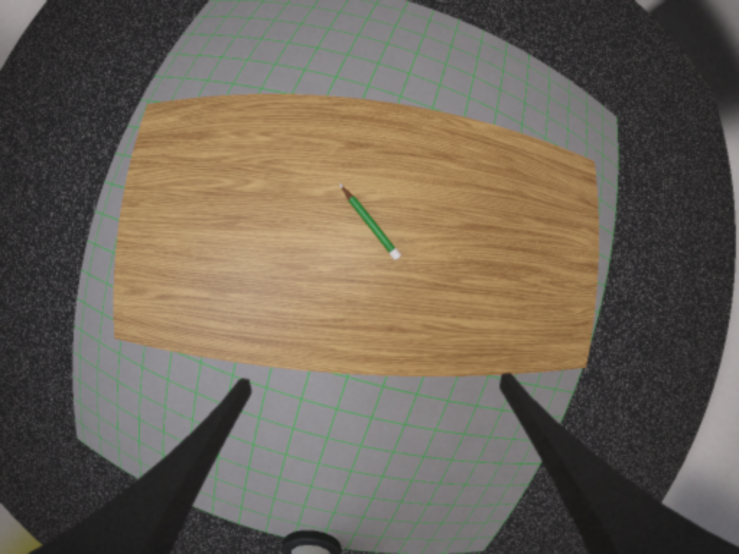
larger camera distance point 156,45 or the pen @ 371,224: Point 156,45
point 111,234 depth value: 284mm
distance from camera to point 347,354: 318mm
